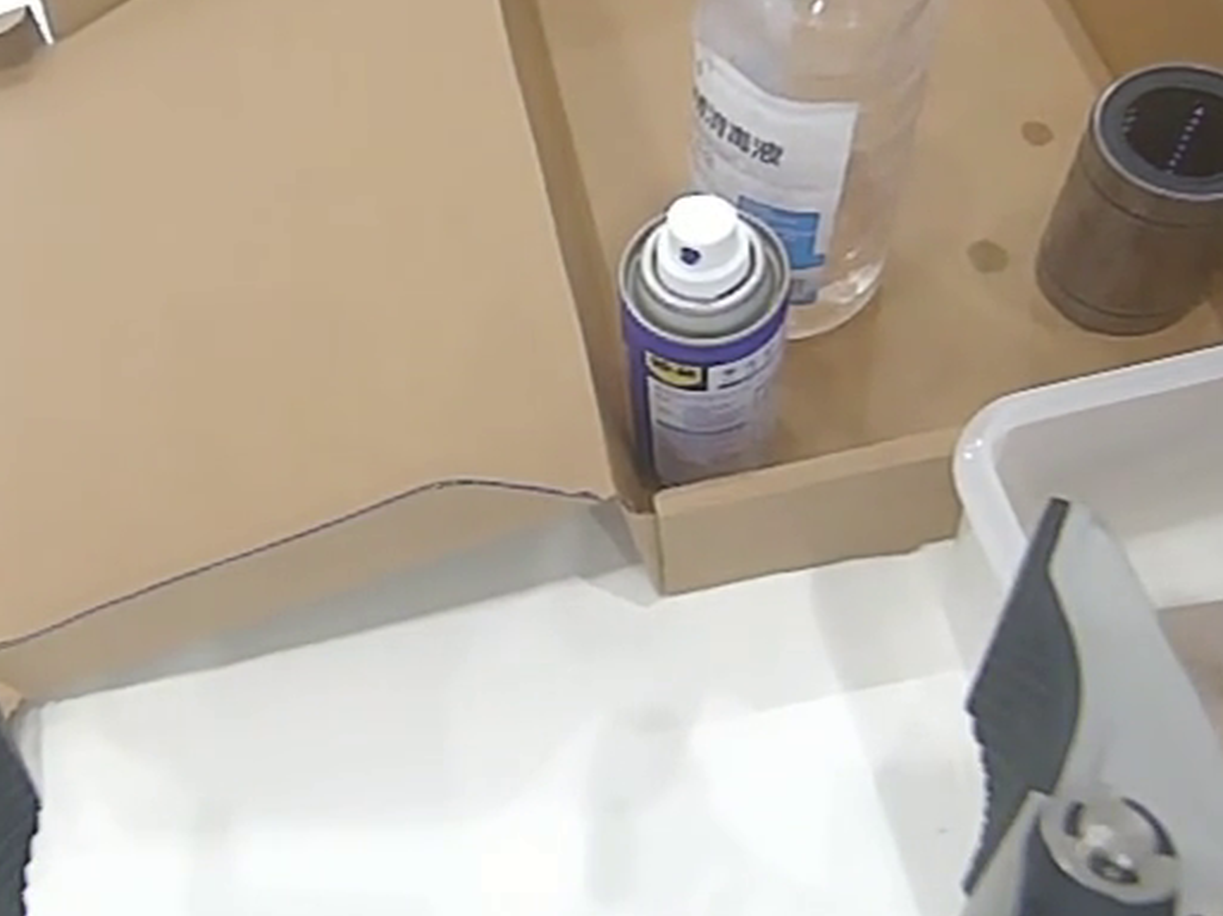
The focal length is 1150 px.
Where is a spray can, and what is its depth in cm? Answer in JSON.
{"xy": [699, 277], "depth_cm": 28.2}
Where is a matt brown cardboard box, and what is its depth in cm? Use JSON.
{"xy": [253, 320], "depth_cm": 38.3}
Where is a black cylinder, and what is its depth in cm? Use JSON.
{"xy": [1186, 146], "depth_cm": 33.2}
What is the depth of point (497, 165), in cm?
36.3
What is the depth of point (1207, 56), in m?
0.354
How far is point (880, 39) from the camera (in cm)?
27.5
